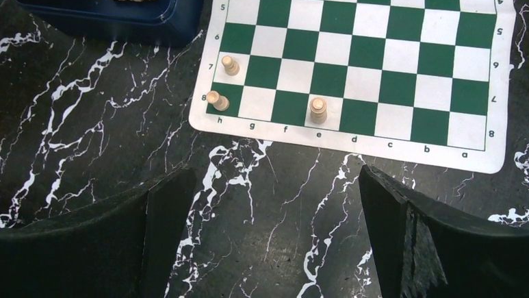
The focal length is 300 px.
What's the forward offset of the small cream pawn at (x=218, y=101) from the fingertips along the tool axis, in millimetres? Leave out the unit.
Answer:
142
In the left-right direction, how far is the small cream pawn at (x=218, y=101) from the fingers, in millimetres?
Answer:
left by 64
